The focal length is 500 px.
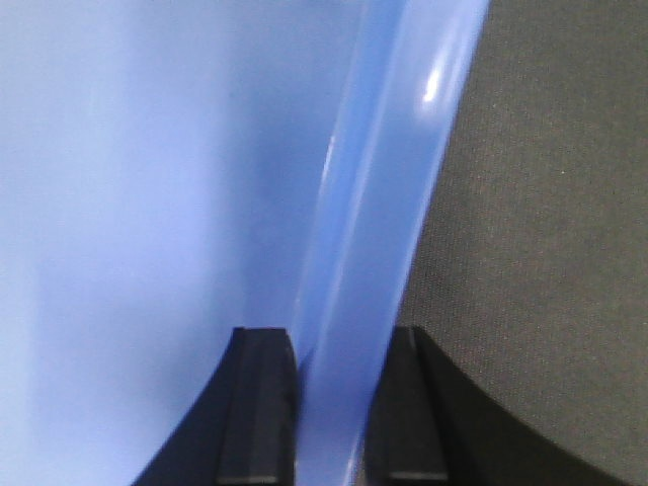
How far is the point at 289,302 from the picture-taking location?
15.1cm

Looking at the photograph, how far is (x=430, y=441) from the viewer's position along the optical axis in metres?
0.077

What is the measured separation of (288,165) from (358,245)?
0.182 feet

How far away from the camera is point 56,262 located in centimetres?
14.2

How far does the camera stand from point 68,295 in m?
0.144

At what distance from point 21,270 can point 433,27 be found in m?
0.126

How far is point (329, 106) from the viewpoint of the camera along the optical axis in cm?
14.2

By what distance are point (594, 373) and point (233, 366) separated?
223mm

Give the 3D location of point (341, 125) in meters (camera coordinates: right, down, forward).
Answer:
(0.005, -0.029, 0.143)

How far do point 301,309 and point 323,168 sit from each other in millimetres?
42

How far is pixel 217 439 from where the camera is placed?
7.3 cm

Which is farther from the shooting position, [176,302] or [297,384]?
[176,302]

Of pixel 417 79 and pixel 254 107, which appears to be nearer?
pixel 417 79

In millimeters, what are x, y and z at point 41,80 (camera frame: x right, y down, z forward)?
(-74, -38, 133)

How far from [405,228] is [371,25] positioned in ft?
0.213

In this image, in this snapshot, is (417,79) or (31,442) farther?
(31,442)

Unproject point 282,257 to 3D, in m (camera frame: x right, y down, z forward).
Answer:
(-0.012, 0.009, 0.149)

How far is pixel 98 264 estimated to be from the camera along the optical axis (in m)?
0.144

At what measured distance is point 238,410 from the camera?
0.080 metres

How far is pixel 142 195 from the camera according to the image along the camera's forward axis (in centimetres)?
14.0

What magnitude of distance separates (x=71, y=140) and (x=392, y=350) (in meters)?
0.102
